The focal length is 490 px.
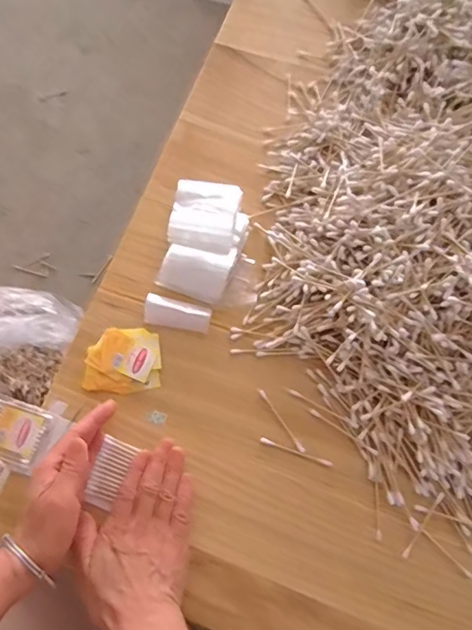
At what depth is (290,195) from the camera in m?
0.546

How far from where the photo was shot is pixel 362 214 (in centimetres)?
49.6

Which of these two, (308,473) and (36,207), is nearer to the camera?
(308,473)

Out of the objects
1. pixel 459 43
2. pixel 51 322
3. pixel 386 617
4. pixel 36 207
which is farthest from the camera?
pixel 36 207

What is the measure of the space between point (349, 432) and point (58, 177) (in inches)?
34.36

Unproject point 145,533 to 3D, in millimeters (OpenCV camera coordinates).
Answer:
(-78, 188, 404)

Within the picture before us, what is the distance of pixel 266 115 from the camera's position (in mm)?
583

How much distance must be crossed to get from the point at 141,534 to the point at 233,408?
141 millimetres

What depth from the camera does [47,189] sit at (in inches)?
40.93

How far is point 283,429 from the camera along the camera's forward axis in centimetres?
46.6

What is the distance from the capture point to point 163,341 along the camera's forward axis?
481 millimetres

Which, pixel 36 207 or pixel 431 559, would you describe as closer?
pixel 431 559

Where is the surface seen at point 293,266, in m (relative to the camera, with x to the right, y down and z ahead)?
(0.055, -0.048, 0.502)

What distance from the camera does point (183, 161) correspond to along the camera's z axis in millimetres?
553

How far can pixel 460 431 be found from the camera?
465 mm

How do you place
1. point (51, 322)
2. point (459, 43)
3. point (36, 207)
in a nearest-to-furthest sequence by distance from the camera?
point (459, 43) → point (51, 322) → point (36, 207)

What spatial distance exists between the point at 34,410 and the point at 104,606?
0.599 feet

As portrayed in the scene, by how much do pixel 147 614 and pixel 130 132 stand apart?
1035 mm

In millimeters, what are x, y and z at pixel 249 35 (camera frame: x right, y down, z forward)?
(13, -338, 615)

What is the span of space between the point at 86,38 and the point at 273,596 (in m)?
1.352

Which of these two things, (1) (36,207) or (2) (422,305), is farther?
(1) (36,207)

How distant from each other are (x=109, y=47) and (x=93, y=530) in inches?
49.06

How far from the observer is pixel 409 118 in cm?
56.1
